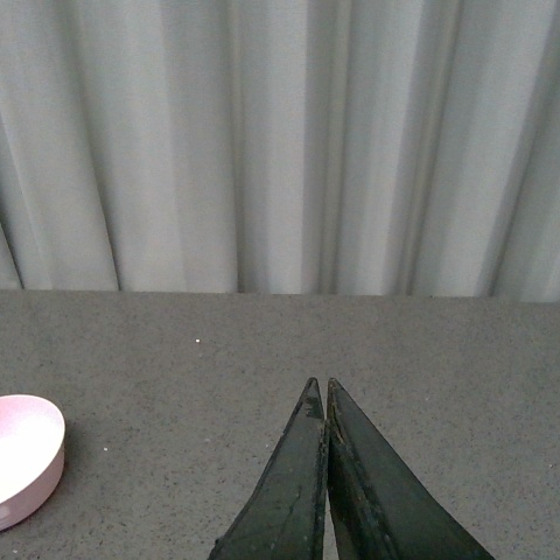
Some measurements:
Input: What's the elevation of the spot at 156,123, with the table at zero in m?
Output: 0.246 meters.
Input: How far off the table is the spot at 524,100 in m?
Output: 0.276 meters.
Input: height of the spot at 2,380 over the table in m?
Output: 0.000 meters.
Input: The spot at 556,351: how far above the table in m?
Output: 0.000 meters.
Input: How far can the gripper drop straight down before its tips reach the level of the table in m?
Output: 0.289 meters.
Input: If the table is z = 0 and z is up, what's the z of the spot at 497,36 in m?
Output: 0.341 meters.
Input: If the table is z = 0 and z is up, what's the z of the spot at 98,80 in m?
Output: 0.293 meters.
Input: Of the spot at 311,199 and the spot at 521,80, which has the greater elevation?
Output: The spot at 521,80.
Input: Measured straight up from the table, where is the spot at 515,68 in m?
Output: 0.310 meters.
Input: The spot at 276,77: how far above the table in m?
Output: 0.297 meters.
